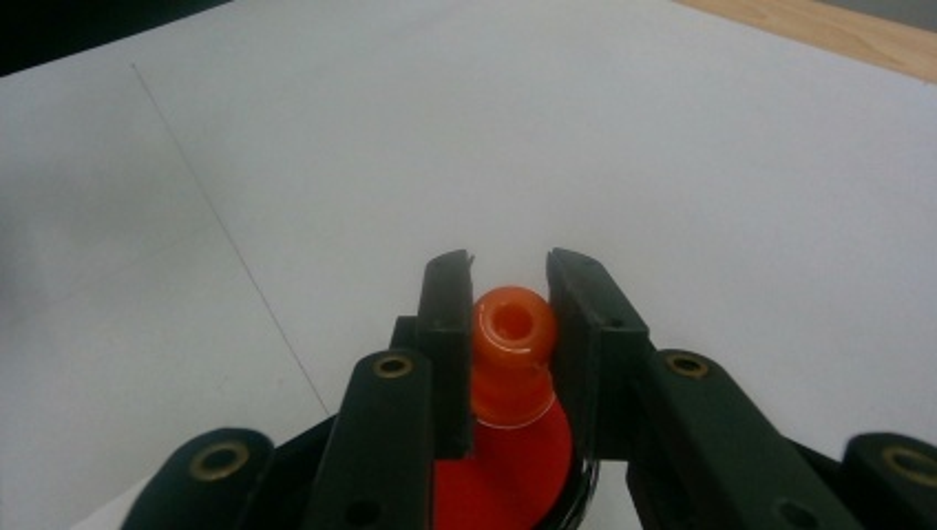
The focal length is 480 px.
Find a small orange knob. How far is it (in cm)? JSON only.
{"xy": [516, 323], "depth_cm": 9.5}
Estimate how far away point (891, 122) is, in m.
0.209
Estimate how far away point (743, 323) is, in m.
0.155
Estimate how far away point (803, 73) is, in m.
0.240
